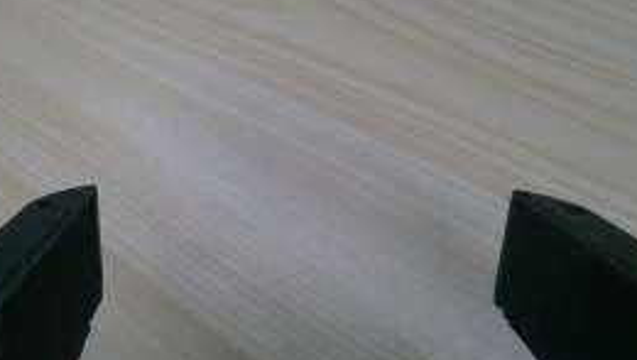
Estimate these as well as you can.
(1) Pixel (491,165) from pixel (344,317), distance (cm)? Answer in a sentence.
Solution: The segment joining pixel (491,165) and pixel (344,317) has a length of 6.3 centimetres.
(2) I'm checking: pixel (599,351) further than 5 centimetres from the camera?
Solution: yep
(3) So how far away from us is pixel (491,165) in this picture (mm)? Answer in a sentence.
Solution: The range from the camera to pixel (491,165) is 161 millimetres.
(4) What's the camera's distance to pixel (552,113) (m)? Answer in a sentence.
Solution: Seen from the camera, pixel (552,113) lies at a depth of 0.173 metres.
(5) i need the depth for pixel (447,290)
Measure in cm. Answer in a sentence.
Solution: The range from the camera to pixel (447,290) is 14.1 centimetres.
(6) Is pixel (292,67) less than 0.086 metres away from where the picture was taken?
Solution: nope
